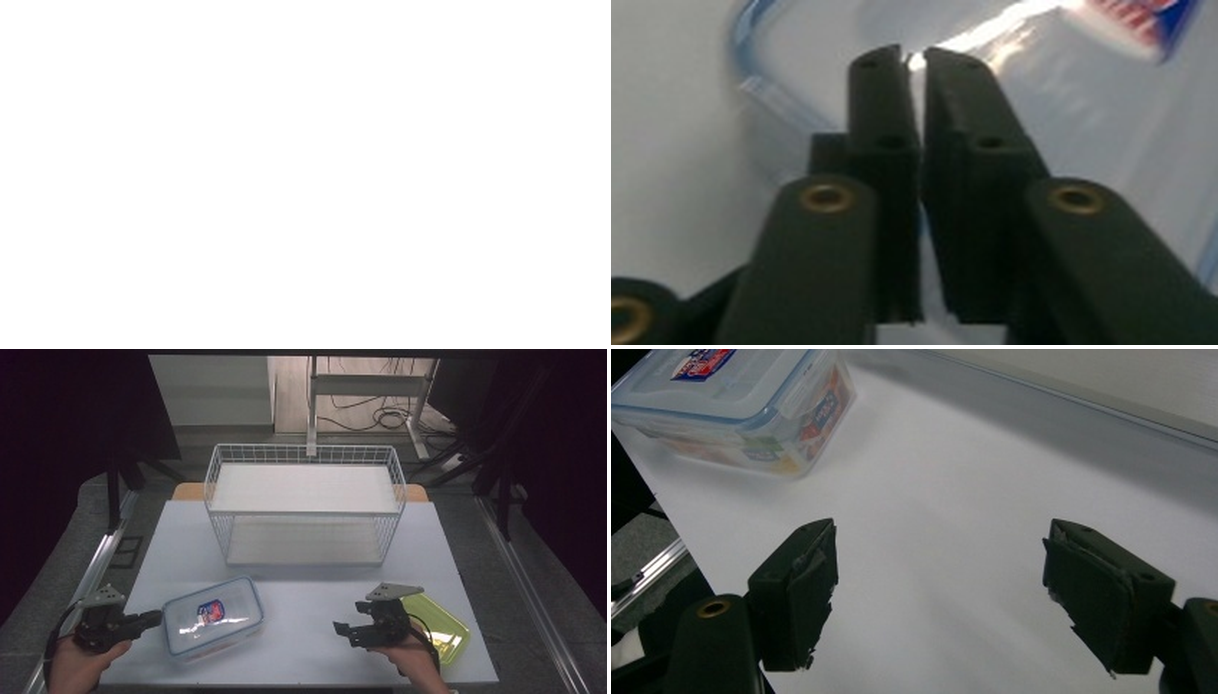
Is the spot at [1178, 195] out past 30 centimeters from the camera?
Answer:
Nope
Camera distance of the spot at [1077, 116], in cm?
Answer:
14.9 centimeters
For this photo, is the spot at [724, 198] or the spot at [1133, 48] closer to the camera?
Answer:
The spot at [1133, 48]
Quick check: how far is the spot at [942, 334] from the spot at [1178, 195], in cm?
Answer:
8.1 centimeters
Quick sanity check: the spot at [942, 334] more than 8.1 centimeters out from the camera?
Answer:
Yep
Am I right that the spot at [830, 102] is closer to the camera than the spot at [1066, 36], or not?
Answer:
Yep
